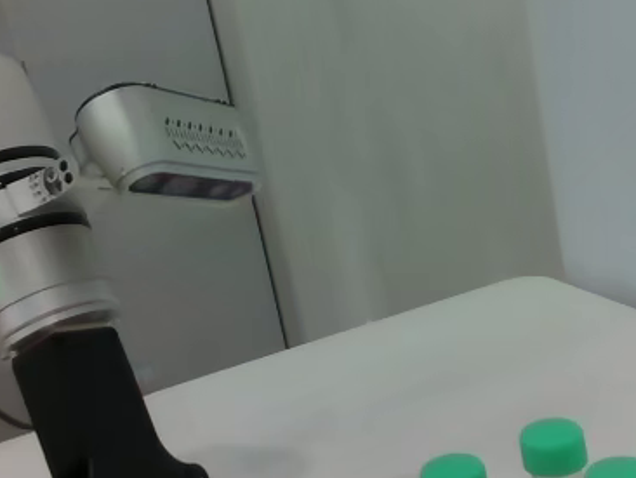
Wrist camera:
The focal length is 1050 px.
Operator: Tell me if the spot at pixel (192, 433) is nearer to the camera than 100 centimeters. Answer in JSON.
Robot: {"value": true}
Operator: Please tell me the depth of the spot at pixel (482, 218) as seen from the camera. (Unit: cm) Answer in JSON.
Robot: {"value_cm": 114}
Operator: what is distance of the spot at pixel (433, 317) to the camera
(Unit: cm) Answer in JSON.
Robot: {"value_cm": 80}
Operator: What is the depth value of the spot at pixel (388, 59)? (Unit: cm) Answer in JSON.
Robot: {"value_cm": 124}
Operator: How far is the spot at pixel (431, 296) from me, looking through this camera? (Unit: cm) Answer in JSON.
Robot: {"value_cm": 132}
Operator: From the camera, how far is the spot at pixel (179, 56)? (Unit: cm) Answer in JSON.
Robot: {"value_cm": 174}
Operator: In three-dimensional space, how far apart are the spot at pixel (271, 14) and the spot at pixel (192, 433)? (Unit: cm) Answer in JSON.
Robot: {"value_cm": 96}
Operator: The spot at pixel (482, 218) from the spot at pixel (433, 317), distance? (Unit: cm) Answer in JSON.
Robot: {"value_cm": 36}
